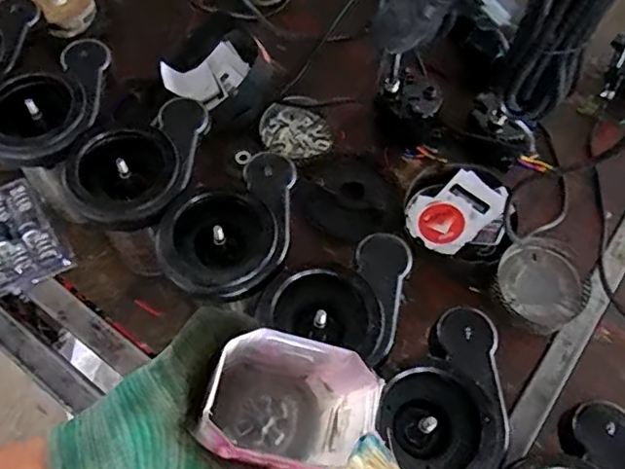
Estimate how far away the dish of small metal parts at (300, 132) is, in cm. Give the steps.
Opposite edges: (258, 133), (332, 133)
Actual span ≈ 10.7 cm
Apparent span = 332 - 258 = 74 px
Focal length ≈ 570 px
Distance = focal length · actual span / apparent span = 570 · 10.7 / 74 = 82.4 cm
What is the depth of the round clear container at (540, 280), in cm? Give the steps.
Opposite edges: (507, 248), (570, 322)
Actual span ≈ 11.9 cm
Apparent span = √((570 - 507)² + (322 - 248)²) = 97 px
Distance = focal length · actual span / apparent span = 570 · 11.9 / 97 = 69.9 cm
